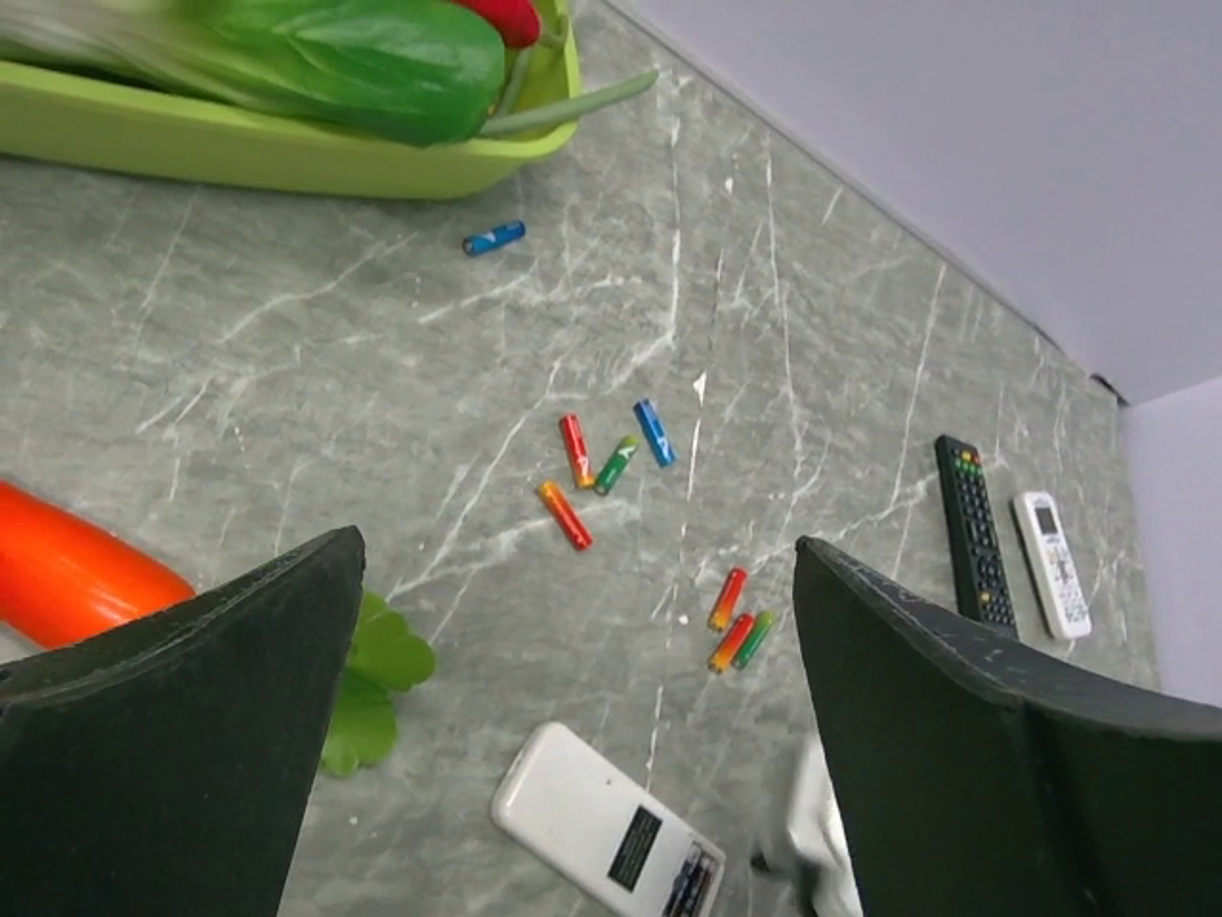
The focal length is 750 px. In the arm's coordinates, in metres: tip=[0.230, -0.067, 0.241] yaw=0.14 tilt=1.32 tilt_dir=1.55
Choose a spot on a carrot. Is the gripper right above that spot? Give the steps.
Carrot: pixel (73, 583)
Going straight down, the gripper lands at: (306, 668)
Gap right in the picture ≈ -0.091 m
Gap up in the picture ≈ 0.018 m
Picture right, in the arm's axes = (cos(yaw), sin(yaw)) = (cos(0.14), sin(0.14)) = (0.990, 0.140)
Picture up, in the arm's axes = (-sin(yaw), cos(yaw)) = (-0.140, 0.990)
Move = gap right × picture right + gap up × picture up = -0.091 × (0.990, 0.140) + 0.018 × (-0.140, 0.990) = (-0.093, 0.005) m
Target = tip + move = (0.230, -0.067) + (-0.093, 0.005) = (0.137, -0.062) m
Distance to move = √((-0.093)² + 0.005²) = 0.093 m
Lined up (within 0.02 m)? 0.093 ≥ 0.02, so no
